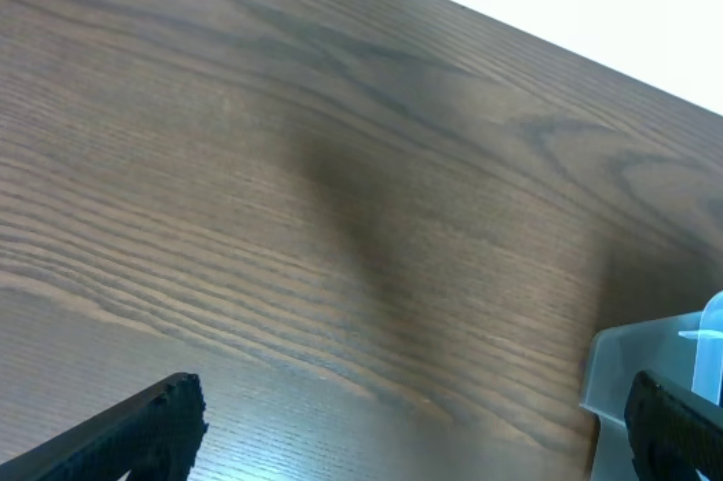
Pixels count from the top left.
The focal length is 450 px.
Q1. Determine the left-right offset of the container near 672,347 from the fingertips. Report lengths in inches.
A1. Right 6.3 inches

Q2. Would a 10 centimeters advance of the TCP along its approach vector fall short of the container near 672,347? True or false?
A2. True

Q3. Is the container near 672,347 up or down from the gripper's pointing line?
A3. Down

